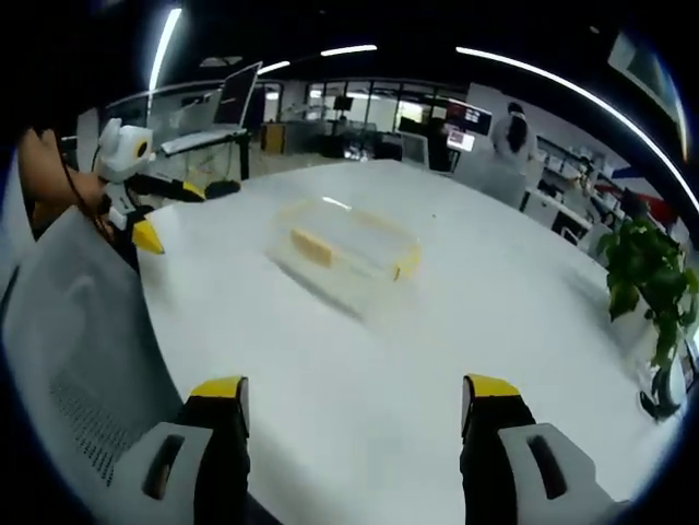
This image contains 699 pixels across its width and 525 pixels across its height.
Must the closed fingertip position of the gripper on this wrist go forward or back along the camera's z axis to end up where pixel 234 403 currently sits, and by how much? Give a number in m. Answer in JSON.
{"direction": "back", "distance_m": 0.054}

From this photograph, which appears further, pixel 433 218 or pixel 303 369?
pixel 433 218

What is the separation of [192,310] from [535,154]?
2854 millimetres

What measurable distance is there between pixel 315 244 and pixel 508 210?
3.026 ft

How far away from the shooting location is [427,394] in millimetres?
188

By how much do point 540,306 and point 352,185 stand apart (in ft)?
1.90

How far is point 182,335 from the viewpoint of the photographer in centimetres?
19.7

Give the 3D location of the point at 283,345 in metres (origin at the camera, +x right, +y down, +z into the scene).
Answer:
(-0.068, 0.077, 0.216)

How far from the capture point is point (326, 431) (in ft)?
0.50

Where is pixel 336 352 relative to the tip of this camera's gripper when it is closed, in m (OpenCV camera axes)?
(-0.026, 0.028, 0.091)

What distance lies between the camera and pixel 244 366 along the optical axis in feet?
0.61

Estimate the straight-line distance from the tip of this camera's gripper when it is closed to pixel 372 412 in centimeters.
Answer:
8.2

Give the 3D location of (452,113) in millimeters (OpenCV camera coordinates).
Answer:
(1411, -2158, 2488)

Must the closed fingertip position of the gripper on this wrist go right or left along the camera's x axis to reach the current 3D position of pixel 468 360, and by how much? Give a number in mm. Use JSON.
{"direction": "right", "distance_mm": 119}

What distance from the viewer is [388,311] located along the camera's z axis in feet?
0.89

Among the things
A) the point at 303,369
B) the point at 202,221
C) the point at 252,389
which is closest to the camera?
the point at 252,389

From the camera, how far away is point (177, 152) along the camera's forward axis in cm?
46.4

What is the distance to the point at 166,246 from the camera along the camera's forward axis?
31.4 cm

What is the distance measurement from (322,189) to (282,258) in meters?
0.33

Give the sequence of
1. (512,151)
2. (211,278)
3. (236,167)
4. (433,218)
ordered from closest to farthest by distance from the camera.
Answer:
(211,278), (433,218), (236,167), (512,151)

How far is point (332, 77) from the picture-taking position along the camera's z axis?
422.3 cm

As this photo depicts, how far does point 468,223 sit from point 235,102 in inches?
32.60

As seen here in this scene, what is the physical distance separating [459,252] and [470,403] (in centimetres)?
38.5

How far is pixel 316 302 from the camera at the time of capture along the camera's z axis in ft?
0.88

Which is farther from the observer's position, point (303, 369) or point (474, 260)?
point (474, 260)

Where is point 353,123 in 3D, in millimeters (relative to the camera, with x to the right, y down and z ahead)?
(37, -3061, 4231)

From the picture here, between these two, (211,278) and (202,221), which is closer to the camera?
(211,278)
